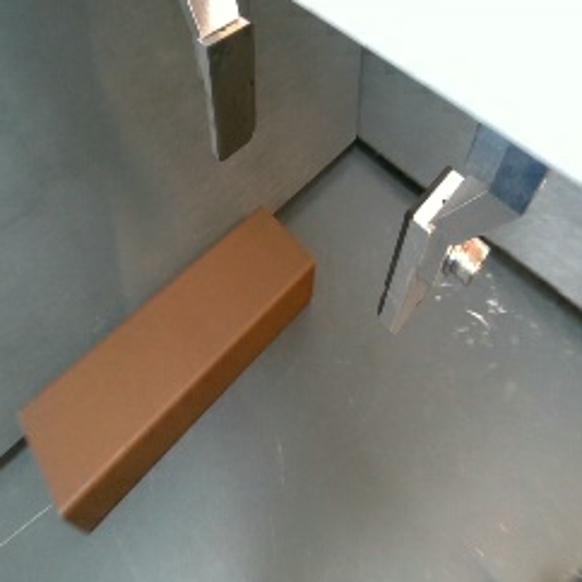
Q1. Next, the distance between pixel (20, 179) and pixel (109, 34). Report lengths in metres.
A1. around 0.072 m

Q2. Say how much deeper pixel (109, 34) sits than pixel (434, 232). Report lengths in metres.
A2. around 0.087 m

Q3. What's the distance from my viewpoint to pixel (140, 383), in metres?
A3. around 0.176 m

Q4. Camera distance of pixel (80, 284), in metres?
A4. around 0.192 m

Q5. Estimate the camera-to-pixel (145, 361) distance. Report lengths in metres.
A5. around 0.181 m

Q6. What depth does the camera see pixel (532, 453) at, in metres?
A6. around 0.200 m

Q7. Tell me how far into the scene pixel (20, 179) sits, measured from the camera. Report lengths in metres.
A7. around 0.175 m

